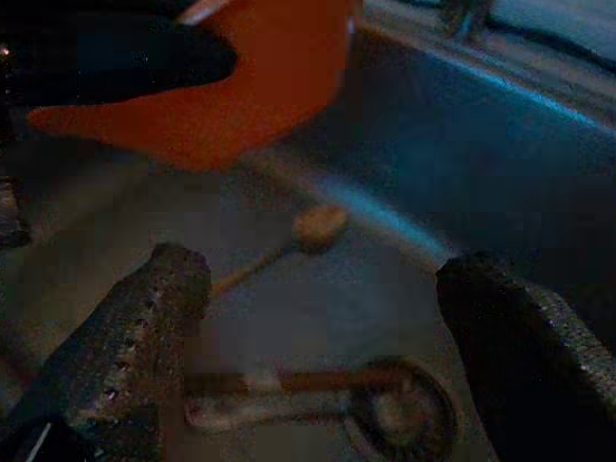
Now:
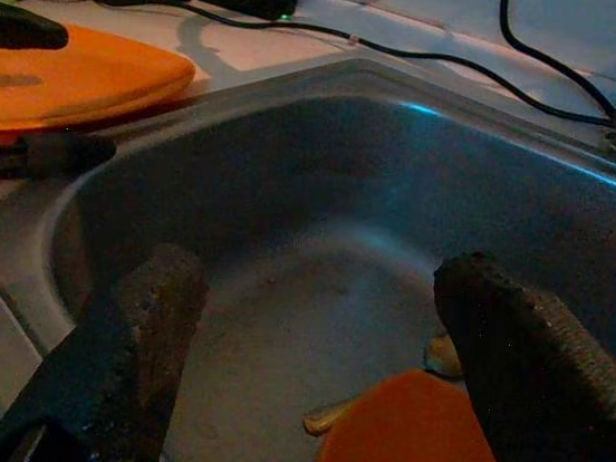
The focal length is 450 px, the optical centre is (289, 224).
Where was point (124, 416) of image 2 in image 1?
on the gripper
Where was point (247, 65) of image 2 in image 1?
out of view
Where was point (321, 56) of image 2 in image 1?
out of view
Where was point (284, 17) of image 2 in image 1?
out of view
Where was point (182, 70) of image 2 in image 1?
out of view
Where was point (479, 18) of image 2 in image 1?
out of view
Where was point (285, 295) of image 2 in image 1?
[149, 195]
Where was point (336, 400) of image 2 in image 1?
hidden
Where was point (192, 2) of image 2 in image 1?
out of view
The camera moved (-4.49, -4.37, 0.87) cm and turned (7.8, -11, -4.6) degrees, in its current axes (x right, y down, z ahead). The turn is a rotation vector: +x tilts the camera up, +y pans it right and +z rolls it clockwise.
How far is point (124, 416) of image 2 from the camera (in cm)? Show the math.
Match in image 1: it moves with the camera, so can't triangulate
Depth by eye ≈ 6.2 cm
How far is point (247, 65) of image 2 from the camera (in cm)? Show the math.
Match in image 1: out of view, so can't triangulate
Depth by eye ≈ 43.8 cm
